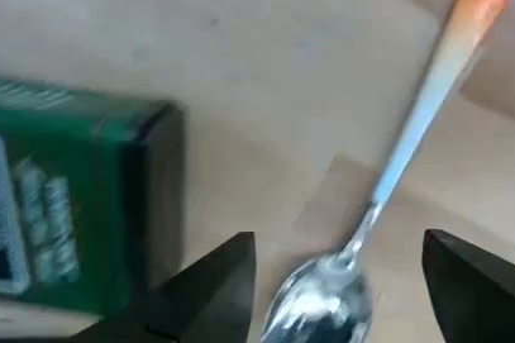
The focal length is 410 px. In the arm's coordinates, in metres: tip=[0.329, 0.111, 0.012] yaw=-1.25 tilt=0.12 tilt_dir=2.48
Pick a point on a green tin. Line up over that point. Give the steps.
Green tin: pixel (22, 217)
Where the gripper would land: (350, 216)
Gap right in the image: about -0.078 m
Gap up in the image: about 0.014 m
Image right, in the arm's axes = (cos(yaw), sin(yaw)) = (cos(-1.25), sin(-1.25)) = (0.315, -0.949)
Image up, in the arm's axes = (-sin(yaw), cos(yaw)) = (0.949, 0.315)
Move = gap right * image right + gap up * image up = -0.078 * (0.315, -0.949) + 0.014 * (0.949, 0.315) = (-0.011, 0.078) m
Goal = tip + move = (0.329, 0.111) + (-0.011, 0.078) = (0.318, 0.189) m
Length of the move = sqrt((-0.011)^2 + 0.078^2) = 0.079 m
Already lined up (within 0.02 m)? 0.079 >= 0.02, so no
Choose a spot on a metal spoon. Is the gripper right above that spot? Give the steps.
Metal spoon: pixel (394, 174)
Where the gripper would land: (350, 216)
Gap right in the image: about 0.012 m
Gap up in the image: about 0.015 m
Image right, in the arm's axes = (cos(yaw), sin(yaw)) = (cos(-1.25), sin(-1.25)) = (0.315, -0.949)
Image up, in the arm's axes = (-sin(yaw), cos(yaw)) = (0.949, 0.315)
Move = gap right * image right + gap up * image up = 0.012 * (0.315, -0.949) + 0.015 * (0.949, 0.315) = (0.018, -0.007) m
Goal = tip + move = (0.329, 0.111) + (0.018, -0.007) = (0.347, 0.104) m
Length of the move = sqrt(0.018^2 + (-0.007)^2) = 0.019 m
Lined up (within 0.02 m)? 0.019 < 0.02, so yes
